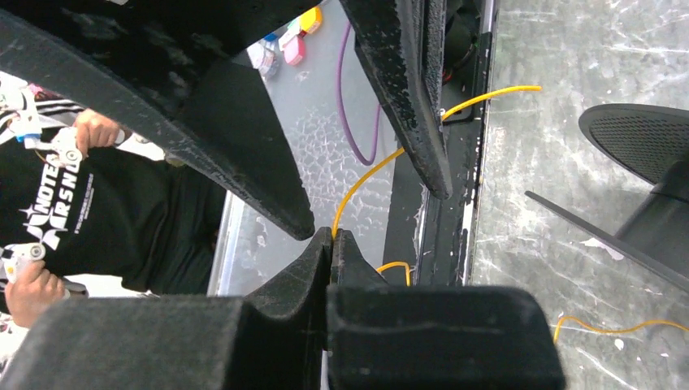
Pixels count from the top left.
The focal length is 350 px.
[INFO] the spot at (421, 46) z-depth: 9.7 cm
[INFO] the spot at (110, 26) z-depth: 8.4 cm
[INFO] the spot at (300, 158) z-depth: 64.1 cm
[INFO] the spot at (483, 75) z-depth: 43.2 cm
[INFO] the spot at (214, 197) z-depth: 94.9 cm
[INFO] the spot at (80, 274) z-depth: 87.3 cm
